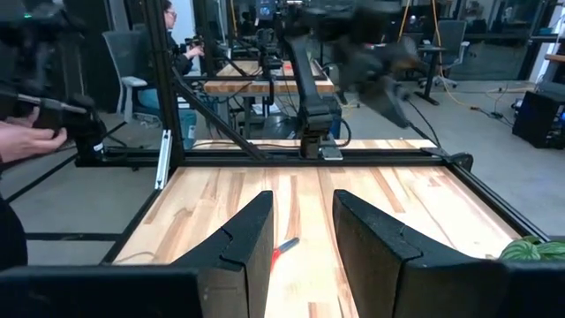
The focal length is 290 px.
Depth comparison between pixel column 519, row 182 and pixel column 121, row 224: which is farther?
pixel column 519, row 182
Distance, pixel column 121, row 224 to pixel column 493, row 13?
about 5.71 meters
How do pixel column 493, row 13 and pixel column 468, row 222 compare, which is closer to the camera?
pixel column 468, row 222
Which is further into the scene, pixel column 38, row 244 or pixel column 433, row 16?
pixel column 433, row 16
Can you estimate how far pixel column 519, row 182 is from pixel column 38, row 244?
about 3.44 meters
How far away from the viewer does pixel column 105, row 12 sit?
about 3.32 meters
